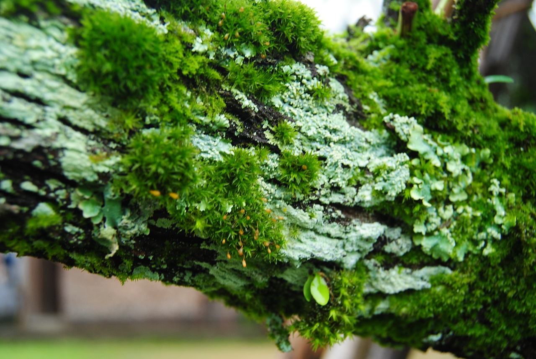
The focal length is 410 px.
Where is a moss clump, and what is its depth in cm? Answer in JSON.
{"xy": [231, 208], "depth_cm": 12.8}
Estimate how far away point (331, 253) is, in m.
0.150
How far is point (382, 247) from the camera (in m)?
0.162
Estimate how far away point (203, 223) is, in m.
0.125
